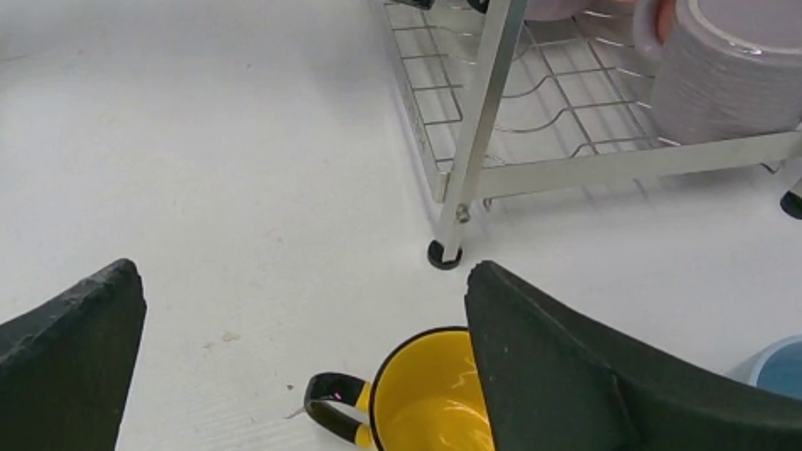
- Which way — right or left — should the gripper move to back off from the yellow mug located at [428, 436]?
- left
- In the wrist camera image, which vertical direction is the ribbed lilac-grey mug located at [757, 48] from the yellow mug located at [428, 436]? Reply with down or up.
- up
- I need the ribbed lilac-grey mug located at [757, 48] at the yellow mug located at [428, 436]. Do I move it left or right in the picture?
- left
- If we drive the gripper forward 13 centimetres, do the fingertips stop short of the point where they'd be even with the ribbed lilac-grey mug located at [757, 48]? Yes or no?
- yes
